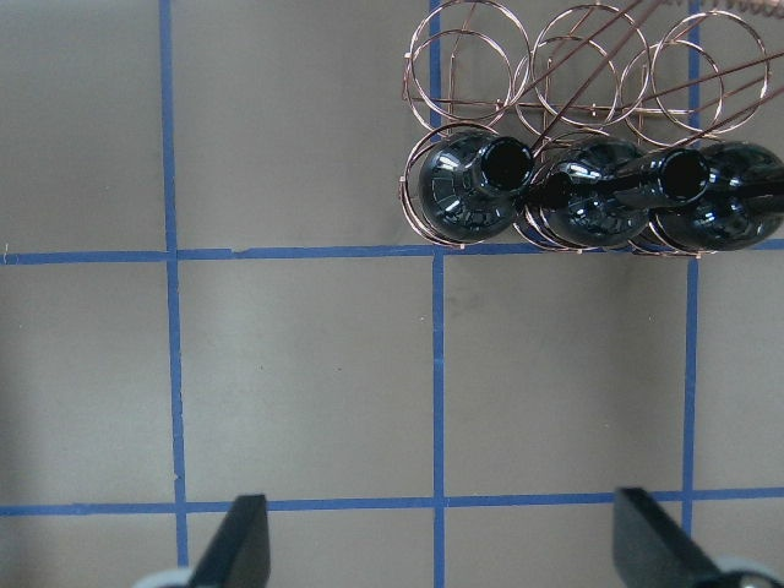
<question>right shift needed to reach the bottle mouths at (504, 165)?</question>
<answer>yes</answer>
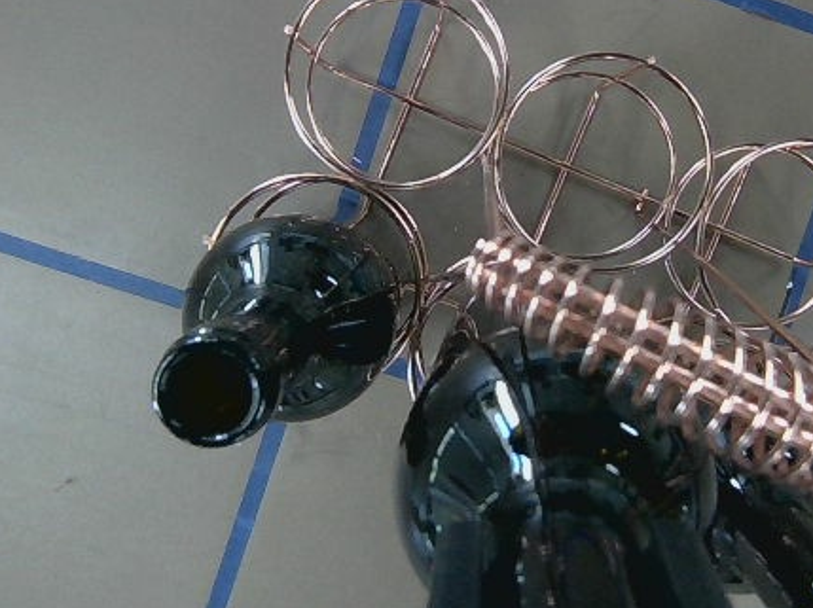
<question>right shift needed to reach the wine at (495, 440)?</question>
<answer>no</answer>
